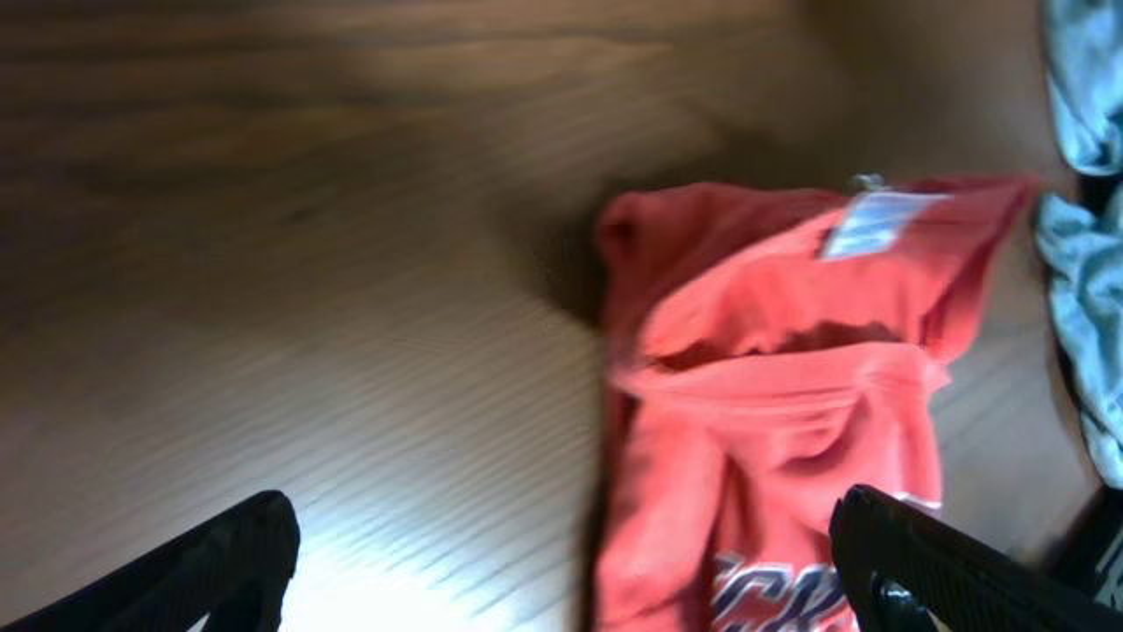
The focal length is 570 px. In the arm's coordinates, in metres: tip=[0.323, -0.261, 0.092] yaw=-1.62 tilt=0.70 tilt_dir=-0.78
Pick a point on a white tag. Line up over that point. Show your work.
White tag: pixel (883, 211)
Where the gripper would land: (410, 432)
Gap right in the picture ~ 0.139 m
Gap up in the picture ~ 0.074 m
Picture right, in the arm's axes = (cos(yaw), sin(yaw)) = (cos(-1.62), sin(-1.62)) = (-0.049, -0.999)
Picture up, in the arm's axes = (-sin(yaw), cos(yaw)) = (0.999, -0.049)
Move = gap right * picture right + gap up * picture up = 0.139 * (-0.049, -0.999) + 0.074 * (0.999, -0.049) = (0.067, -0.142) m
Target = tip + move = (0.323, -0.261) + (0.067, -0.142) = (0.390, -0.403) m
Distance to move = sqrt(0.067**2 + (-0.142)**2) = 0.157 m
Lined up before the move (within 0.02 m)? 0.157 >= 0.02, so no
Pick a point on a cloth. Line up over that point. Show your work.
Cloth: pixel (781, 350)
Where the gripper would land: (410, 432)
Gap right in the picture ~ 0.116 m
Gap up in the picture ~ 0.028 m
Picture right, in the arm's axes = (cos(yaw), sin(yaw)) = (cos(-1.62), sin(-1.62)) = (-0.049, -0.999)
Picture up, in the arm's axes = (-sin(yaw), cos(yaw)) = (0.999, -0.049)
Move = gap right * picture right + gap up * picture up = 0.116 * (-0.049, -0.999) + 0.028 * (0.999, -0.049) = (0.022, -0.117) m
Target = tip + move = (0.323, -0.261) + (0.022, -0.117) = (0.345, -0.378) m
Distance to move = sqrt(0.022**2 + (-0.117)**2) = 0.119 m
Lined up before the move (within 0.02 m)? 0.119 >= 0.02, so no
